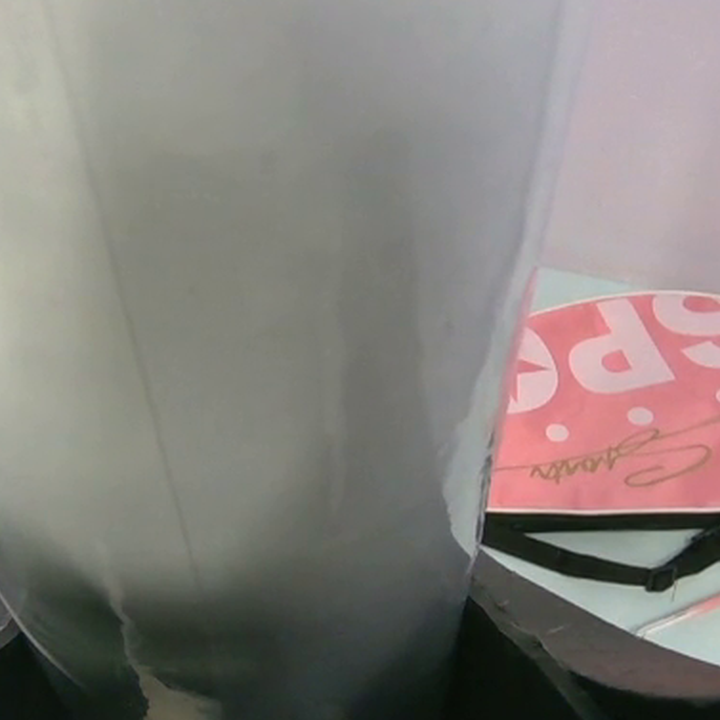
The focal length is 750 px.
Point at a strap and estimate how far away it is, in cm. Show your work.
Position in the image: (717, 543)
Endpoints: (614, 516), (615, 583)
Apparent span = √((615 - 614)² + (583 - 516)²) = 67 px
Real span ≈ 5.0 cm
Depth = focal length · real span / apparent span = 750 · 5.0 / 67 = 56.0 cm
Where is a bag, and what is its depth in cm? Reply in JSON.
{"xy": [667, 409], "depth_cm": 59.6}
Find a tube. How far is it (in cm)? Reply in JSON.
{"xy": [174, 247], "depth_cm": 5.0}
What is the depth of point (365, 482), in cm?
6.6
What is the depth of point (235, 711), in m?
0.08
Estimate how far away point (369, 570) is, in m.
0.07
